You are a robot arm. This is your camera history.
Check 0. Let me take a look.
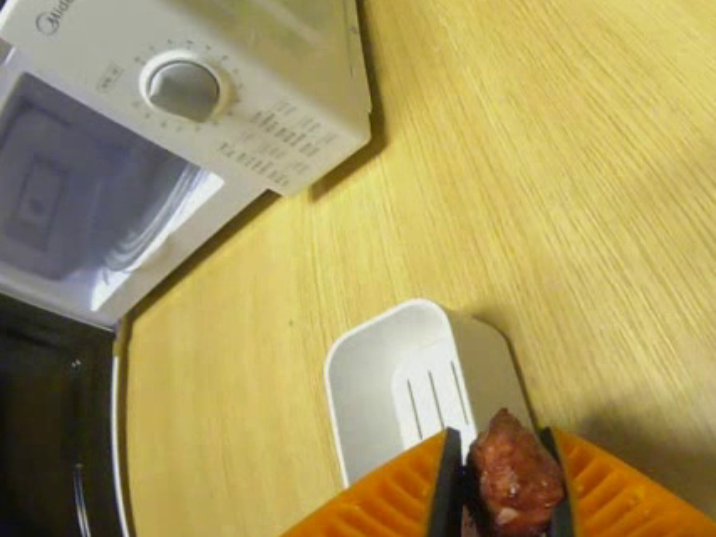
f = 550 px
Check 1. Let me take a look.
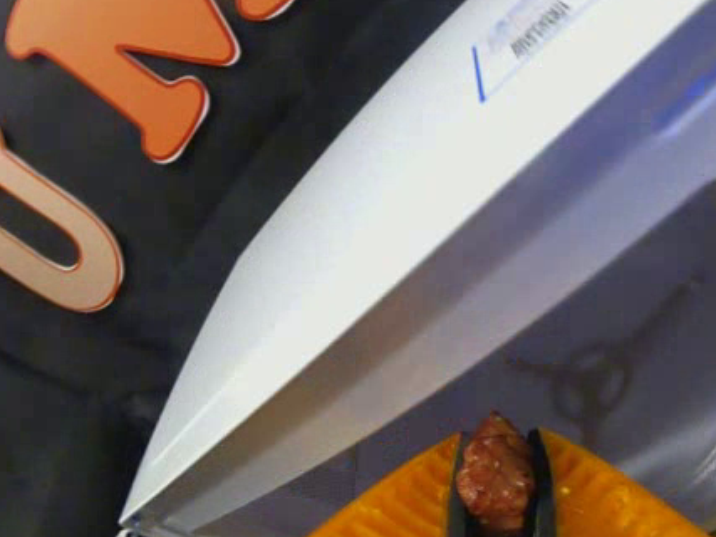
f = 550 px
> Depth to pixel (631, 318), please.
approximately 325 millimeters
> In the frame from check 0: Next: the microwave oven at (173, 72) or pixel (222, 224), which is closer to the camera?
the microwave oven at (173, 72)
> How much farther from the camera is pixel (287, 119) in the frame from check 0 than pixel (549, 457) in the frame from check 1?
175 millimeters
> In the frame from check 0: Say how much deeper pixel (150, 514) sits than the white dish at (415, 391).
approximately 177 millimeters
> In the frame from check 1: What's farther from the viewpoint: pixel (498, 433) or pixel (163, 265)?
pixel (163, 265)
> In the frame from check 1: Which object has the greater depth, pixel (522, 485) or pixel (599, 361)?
pixel (599, 361)
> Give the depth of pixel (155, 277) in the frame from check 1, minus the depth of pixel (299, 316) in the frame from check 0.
304 millimeters
